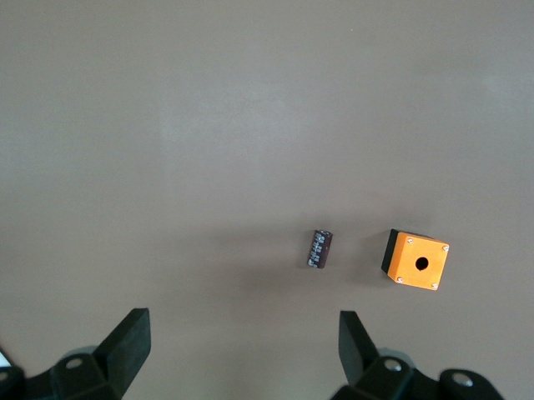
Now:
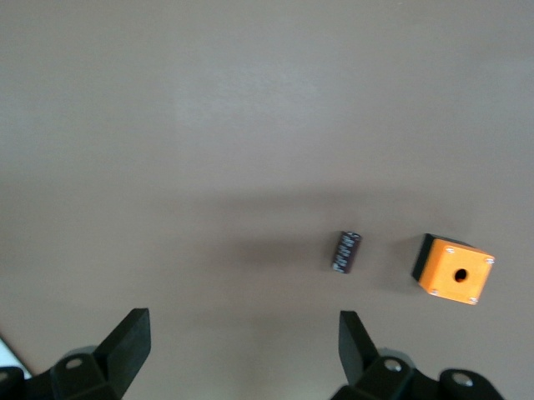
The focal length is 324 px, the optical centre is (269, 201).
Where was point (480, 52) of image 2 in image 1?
[423, 69]
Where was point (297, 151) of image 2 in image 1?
[270, 159]
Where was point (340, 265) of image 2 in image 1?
[313, 260]
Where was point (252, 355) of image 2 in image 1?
[238, 351]
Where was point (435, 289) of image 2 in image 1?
[401, 277]
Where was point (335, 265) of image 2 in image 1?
[309, 261]
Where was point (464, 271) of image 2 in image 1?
[424, 259]
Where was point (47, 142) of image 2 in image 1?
[45, 159]
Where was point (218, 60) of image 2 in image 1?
[197, 82]
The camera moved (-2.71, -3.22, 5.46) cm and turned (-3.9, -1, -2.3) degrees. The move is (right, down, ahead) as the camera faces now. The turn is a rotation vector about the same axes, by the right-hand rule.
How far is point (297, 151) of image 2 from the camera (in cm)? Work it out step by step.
Match in image 1: (270, 159)
Lens distortion: small
Corrected for the turn = (270, 159) rotated by (3.9, 1, 2.3) degrees = (278, 137)
Parallax in x = 278 - 297 = -19 px
Pixels from centre = 278 - 269 = 9 px
Depth = (focal length × move right - pixels from centre × move ahead) / parallax = (324 × (-2.71) - 9 × 5.46) / (-19) = (-878.04 - 49.14) / (-19) = -927.18 / (-19) = 48.8 cm
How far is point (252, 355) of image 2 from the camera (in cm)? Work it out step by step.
Match in image 1: (238, 351)
Lens distortion: small
Corrected for the turn = (238, 351) rotated by (3.9, 1, 2.3) degrees = (239, 324)
Parallax in y = 324 - 355 = -31 px
Pixels from centre = 324 - 201 = 123 px
Depth = (focal length × move down - pixels from centre × move ahead) / parallax = (324 × (-3.22) - 123 × 5.46) / (-31) = (-1043.28 - 671.58) / (-31) = -1714.86 / (-31) = 55.3 cm
